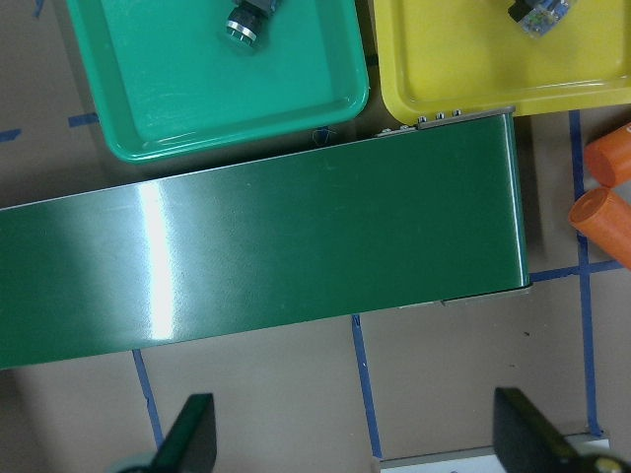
What's the camera's distance to the surface at (268, 127)? A rough figure will do.
around 17 in
Find the distance between the surface at (5, 403) and the surface at (131, 400). A rough figure will do.
around 6 in
Out of the surface at (145, 58) and the surface at (131, 400), which is closer in?
the surface at (145, 58)
Can you tell how far the surface at (244, 54) is from the camera? A rough figure will do.
around 17 in
Say the depth of the surface at (18, 213). A rough figure will do.
around 16 in
Between the surface at (145, 58) and the surface at (268, 127), how far is it? A rough figure will do.
around 5 in
Which has the larger distance to the camera, the surface at (5, 403) or the surface at (285, 210)?
the surface at (5, 403)
Between the surface at (285, 210) and the surface at (244, 54), how far is it? A rough figure will do.
around 6 in
